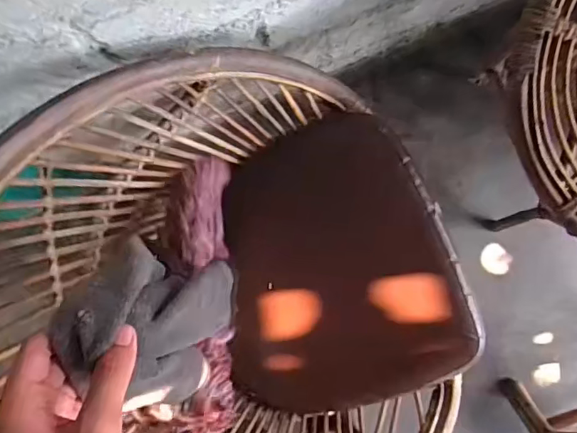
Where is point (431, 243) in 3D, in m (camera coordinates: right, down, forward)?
(0.195, 0.038, 0.710)

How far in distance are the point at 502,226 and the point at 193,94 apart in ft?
2.426

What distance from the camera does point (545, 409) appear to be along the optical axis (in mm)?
1145

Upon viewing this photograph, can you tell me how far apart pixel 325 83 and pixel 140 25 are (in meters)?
0.252

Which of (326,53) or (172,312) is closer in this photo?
(172,312)

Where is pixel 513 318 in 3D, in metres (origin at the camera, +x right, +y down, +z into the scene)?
(0.490, 0.223, 1.132)

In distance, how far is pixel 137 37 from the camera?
22.81 inches

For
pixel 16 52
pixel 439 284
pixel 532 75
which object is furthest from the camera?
pixel 439 284

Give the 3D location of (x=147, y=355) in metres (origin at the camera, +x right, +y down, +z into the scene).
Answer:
(-0.093, 0.091, 0.342)

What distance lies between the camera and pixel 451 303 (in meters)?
0.709

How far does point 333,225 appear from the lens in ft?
2.658

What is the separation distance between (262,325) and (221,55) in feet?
1.274

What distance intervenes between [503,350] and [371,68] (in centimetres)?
67.7

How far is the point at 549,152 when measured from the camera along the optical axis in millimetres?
632

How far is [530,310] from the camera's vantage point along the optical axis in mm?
1132

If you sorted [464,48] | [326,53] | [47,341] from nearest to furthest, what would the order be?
1. [47,341]
2. [326,53]
3. [464,48]

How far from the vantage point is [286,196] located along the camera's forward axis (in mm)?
843

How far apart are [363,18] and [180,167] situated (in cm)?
39.9

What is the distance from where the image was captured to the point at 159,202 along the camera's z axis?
0.683 m

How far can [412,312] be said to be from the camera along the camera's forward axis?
71.6 centimetres

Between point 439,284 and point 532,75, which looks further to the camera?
point 439,284

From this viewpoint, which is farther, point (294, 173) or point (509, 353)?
point (509, 353)

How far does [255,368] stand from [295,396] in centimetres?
7.2
